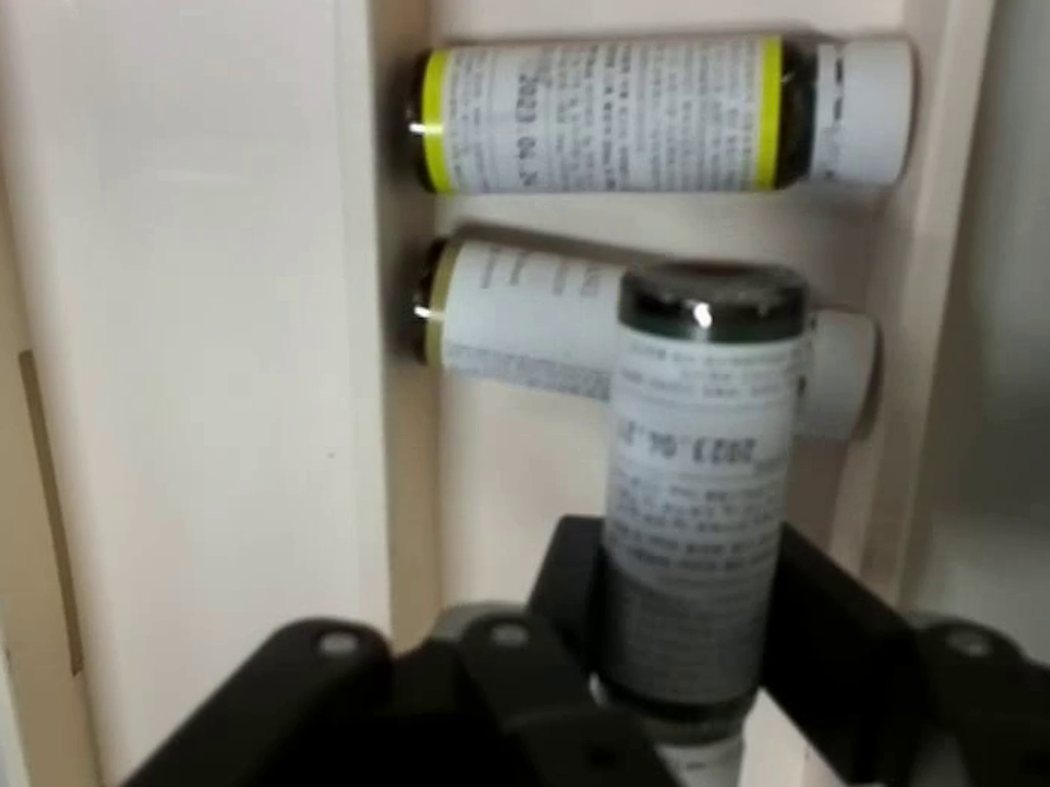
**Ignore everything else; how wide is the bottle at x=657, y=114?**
Around 2.3 centimetres

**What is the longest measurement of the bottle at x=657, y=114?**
Around 7.8 centimetres

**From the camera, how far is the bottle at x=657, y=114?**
Around 17.2 centimetres

